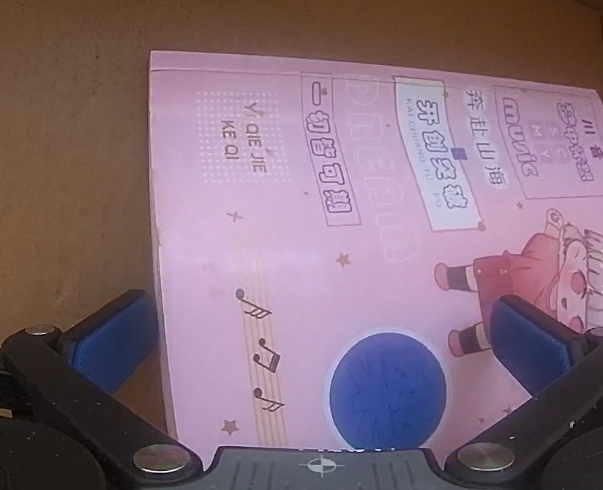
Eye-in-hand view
The z-distance from the camera to the surface at x=129, y=70 is 15.0cm.
Comparing the surface at x=356, y=136 and the surface at x=69, y=279, the smaller distance from the camera belongs to the surface at x=69, y=279.
The surface at x=102, y=173 lies at roughly 14.9cm from the camera.
Going straight from the surface at x=586, y=385 to the surface at x=166, y=134 covers 12.7cm.
